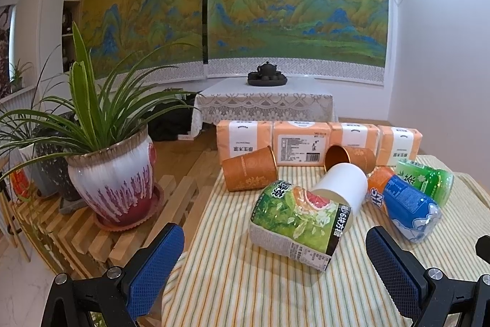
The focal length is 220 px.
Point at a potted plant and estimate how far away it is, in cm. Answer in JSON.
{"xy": [109, 152], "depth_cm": 23.1}
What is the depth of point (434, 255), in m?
0.239
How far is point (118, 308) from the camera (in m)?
0.044
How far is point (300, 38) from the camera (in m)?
1.556
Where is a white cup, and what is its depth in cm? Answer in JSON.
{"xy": [343, 184], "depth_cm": 27.9}
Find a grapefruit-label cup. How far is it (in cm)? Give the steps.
Pixel: (295, 223)
Edges: (254, 206), (339, 240)
Apparent size = sqrt((339 - 254)^2 + (240 - 206)^2) = 92 px
True size: about 9.4 cm
Depth = focal length * true size / apparent size = 220 * 9.4 / 92 = 22.5 cm
